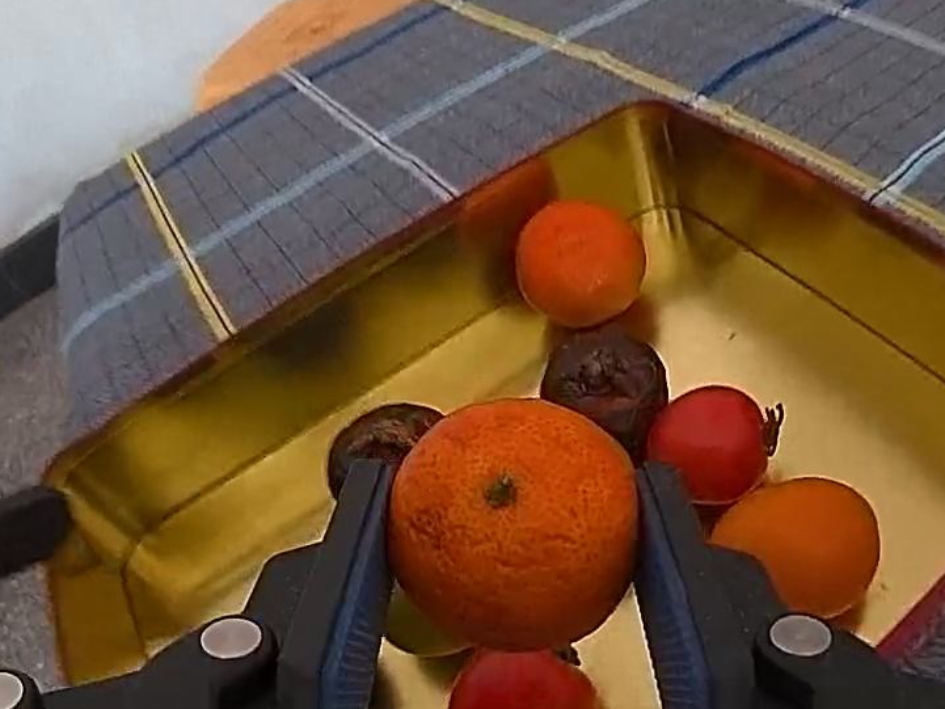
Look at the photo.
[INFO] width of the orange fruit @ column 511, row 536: 0.034 meters
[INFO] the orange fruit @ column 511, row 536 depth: 0.100 meters
